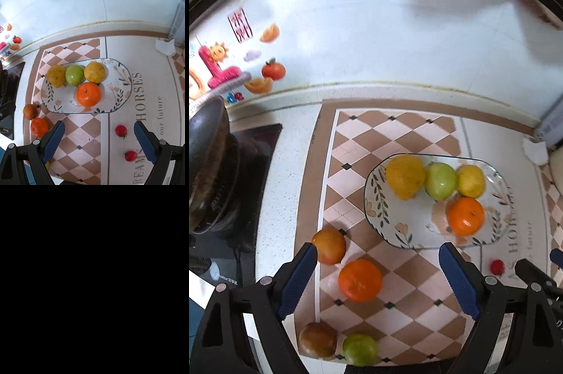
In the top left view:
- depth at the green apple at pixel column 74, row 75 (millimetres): 252
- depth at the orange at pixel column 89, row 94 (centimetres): 22.9
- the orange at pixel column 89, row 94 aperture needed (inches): 2.4
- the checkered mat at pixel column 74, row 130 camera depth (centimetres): 26.5
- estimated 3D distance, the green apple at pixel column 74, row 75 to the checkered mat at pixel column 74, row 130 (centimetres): 15.6
